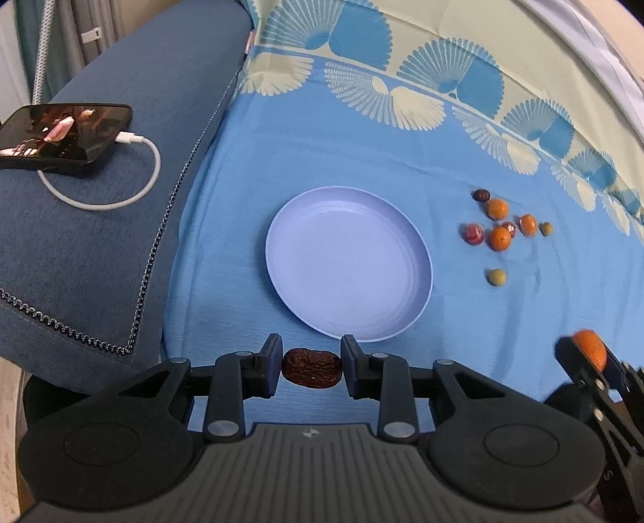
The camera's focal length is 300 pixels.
1. If the camera fired its flash, would the orange located at x=497, y=207 catch less of that light than the dark wrinkled date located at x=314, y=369?
yes
2. A hand sweeping in sideways from the right side of the frame would come level with which one first, the orange located at x=497, y=207 or the dark wrinkled date?
the orange
3. To bring the orange located at x=497, y=207 toward the dark wrinkled date, should the gripper drag it leftward in the image?
yes
